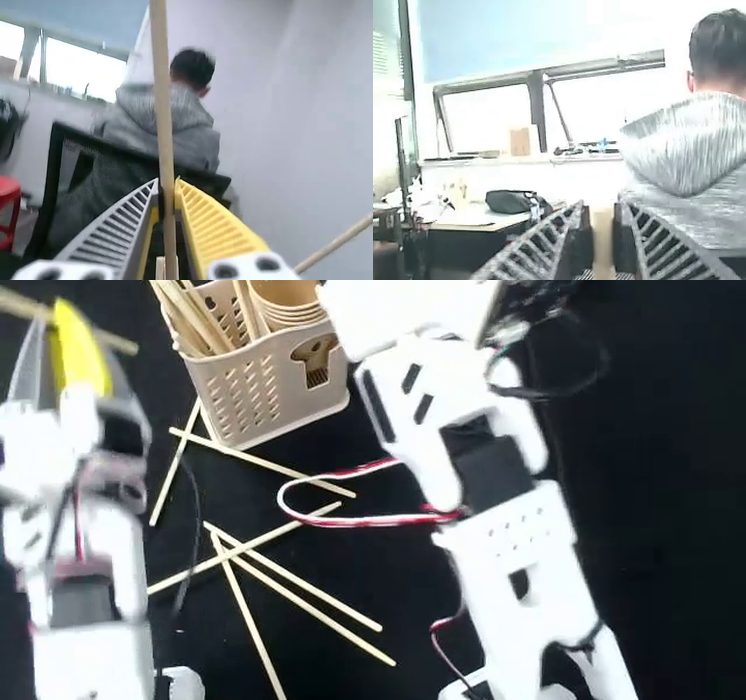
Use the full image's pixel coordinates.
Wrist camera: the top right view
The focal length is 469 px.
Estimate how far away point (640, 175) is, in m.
0.883
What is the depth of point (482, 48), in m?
2.727
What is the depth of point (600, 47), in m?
2.415
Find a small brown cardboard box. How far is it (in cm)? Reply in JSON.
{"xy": [521, 141], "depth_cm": 259.2}
